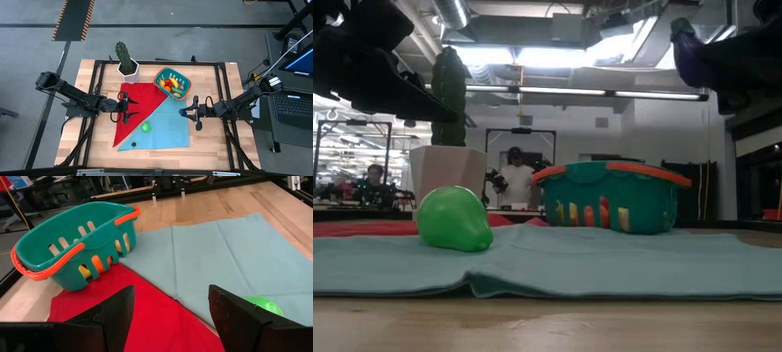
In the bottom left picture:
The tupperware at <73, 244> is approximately 22.5 cm in width.
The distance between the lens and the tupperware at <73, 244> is 24.3 cm.
